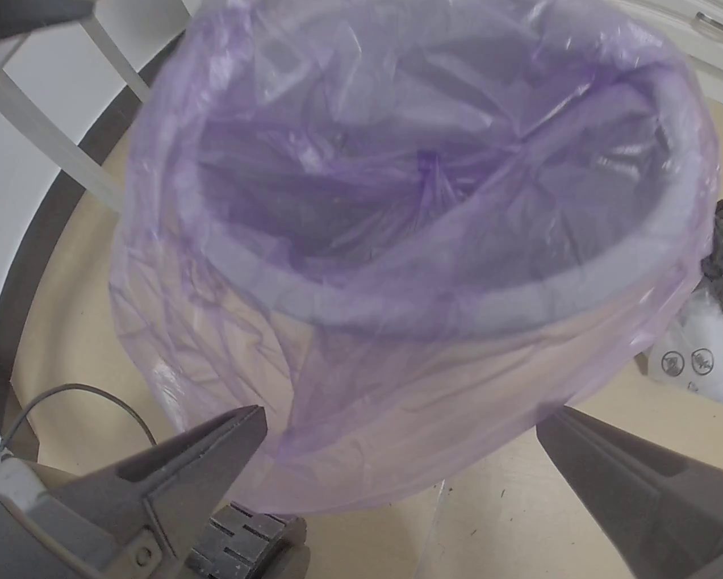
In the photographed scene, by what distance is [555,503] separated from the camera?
0.687 ft

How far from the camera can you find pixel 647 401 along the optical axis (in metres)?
0.211

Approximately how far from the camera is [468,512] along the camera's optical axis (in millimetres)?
229

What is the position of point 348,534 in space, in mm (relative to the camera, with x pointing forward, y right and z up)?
(245, -18, -241)

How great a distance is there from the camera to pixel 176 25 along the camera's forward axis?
654mm

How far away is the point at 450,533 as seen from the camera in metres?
0.226

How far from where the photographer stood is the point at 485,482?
23.5 centimetres

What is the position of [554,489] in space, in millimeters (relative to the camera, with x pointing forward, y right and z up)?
(215, 175, -194)

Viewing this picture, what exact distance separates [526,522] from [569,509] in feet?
0.143

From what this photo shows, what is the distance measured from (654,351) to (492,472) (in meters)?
0.199

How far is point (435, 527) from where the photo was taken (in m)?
0.232

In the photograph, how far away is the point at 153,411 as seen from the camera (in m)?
0.340

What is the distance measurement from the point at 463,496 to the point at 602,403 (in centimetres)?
16.4

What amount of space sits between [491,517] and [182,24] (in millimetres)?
1369

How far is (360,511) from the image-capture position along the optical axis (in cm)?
25.3

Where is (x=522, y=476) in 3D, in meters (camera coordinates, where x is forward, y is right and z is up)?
(0.228, 0.145, -0.179)
